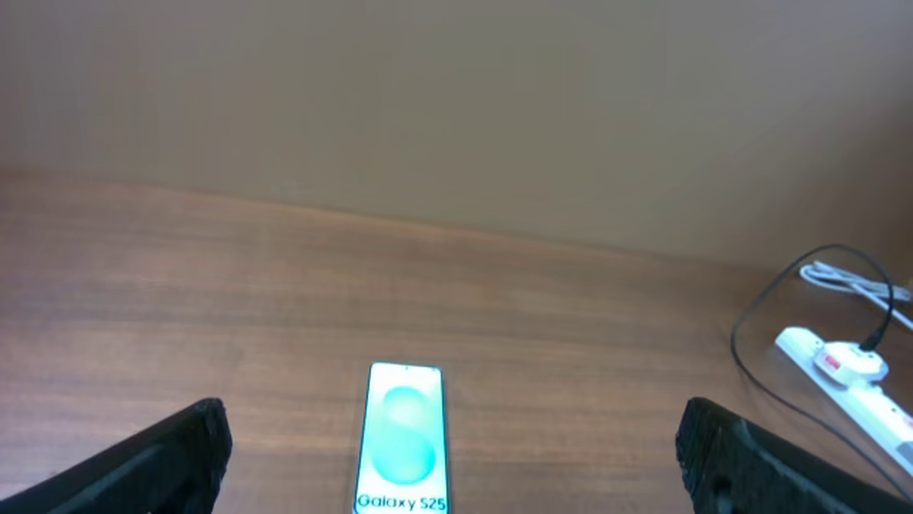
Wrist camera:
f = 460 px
What tool-frame translation puts the tip on the phone located at [401, 484]? (Unit: mm) Answer in JSON. Positive means right and up and forward. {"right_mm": -41, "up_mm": -230, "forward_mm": 162}
